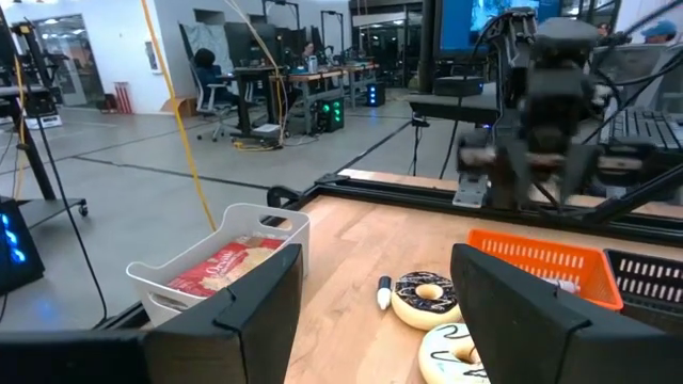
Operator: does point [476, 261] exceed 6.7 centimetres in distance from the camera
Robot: yes
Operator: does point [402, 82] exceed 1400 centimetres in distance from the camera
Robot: no
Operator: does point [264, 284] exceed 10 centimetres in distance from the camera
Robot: no
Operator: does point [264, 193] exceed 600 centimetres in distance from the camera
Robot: no
